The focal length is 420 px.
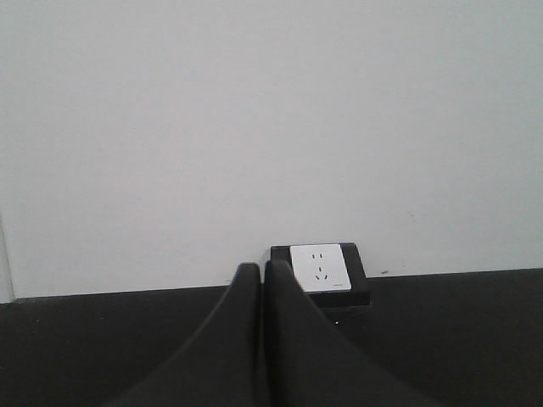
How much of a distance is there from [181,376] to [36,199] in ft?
2.291

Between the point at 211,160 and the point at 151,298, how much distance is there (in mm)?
251

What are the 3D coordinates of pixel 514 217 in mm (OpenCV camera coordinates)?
(449, 56, 750)

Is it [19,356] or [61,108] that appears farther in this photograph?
[61,108]

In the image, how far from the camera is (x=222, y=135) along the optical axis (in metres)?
0.670

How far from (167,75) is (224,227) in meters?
0.263

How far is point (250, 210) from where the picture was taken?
70.6 centimetres

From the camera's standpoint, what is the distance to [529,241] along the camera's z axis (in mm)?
766

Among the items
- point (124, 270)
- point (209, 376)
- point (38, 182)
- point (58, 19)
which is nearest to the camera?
point (209, 376)

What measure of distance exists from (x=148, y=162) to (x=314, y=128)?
27.4 centimetres

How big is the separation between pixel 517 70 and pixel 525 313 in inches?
15.07

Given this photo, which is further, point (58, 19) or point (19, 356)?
point (58, 19)

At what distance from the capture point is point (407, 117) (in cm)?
68.7

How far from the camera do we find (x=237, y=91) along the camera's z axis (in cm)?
65.5

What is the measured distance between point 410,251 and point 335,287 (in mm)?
181

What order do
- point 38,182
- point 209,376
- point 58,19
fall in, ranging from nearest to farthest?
point 209,376
point 58,19
point 38,182

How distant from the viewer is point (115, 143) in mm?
659

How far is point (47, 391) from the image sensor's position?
479 millimetres

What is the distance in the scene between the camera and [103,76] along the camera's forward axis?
635 mm

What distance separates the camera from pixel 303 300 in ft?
0.303

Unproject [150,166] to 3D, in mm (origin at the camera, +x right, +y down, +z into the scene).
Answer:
(-181, -31, 673)

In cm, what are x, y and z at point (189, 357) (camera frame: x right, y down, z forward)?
(-1.2, 2.9, 7.0)
